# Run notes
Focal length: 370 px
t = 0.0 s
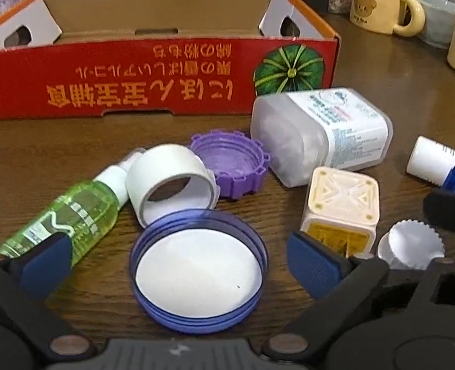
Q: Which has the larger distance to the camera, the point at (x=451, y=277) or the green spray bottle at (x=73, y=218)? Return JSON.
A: {"answer": "green spray bottle at (x=73, y=218)"}
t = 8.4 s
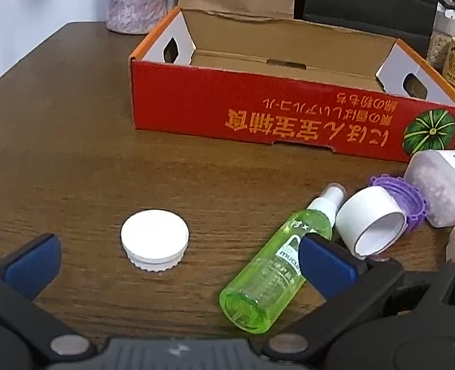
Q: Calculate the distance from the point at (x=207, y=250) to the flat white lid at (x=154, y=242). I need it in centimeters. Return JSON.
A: {"answer_cm": 3.9}
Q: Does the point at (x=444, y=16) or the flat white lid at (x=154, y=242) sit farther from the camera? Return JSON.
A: {"answer": "point at (x=444, y=16)"}
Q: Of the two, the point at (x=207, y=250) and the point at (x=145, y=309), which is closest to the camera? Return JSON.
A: {"answer": "point at (x=145, y=309)"}
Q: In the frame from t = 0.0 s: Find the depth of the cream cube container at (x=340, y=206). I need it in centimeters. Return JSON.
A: {"answer_cm": 18.7}
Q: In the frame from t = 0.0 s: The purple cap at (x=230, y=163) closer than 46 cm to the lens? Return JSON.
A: {"answer": true}
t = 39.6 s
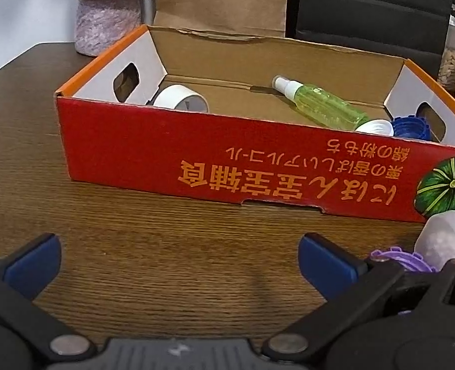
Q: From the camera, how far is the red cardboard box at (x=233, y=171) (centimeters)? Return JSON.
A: {"answer_cm": 24.8}
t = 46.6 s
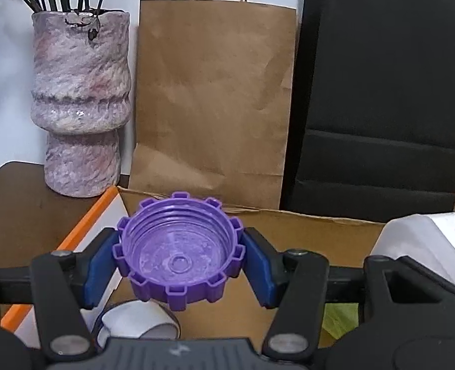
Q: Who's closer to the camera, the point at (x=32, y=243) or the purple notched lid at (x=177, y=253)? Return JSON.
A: {"answer": "purple notched lid at (x=177, y=253)"}
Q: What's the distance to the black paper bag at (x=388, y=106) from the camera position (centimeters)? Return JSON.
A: {"answer_cm": 42.1}
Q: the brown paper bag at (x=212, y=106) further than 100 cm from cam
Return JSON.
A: {"answer": false}
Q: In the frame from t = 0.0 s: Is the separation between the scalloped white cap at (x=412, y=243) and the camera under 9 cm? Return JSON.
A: {"answer": false}
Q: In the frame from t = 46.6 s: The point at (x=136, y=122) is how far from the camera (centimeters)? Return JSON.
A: {"answer_cm": 49.6}
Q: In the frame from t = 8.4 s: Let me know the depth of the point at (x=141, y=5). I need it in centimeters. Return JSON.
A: {"answer_cm": 55.1}
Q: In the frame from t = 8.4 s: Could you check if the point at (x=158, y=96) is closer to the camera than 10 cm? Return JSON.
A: {"answer": false}
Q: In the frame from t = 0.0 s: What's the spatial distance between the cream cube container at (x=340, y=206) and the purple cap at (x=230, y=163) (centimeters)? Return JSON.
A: {"answer_cm": 7.6}
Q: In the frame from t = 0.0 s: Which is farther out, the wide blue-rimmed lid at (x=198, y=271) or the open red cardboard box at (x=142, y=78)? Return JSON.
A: {"answer": "open red cardboard box"}
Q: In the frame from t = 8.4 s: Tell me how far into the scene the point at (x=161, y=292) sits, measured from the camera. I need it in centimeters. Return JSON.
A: {"answer_cm": 21.0}
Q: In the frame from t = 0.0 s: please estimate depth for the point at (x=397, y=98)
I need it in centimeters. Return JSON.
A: {"answer_cm": 35.7}
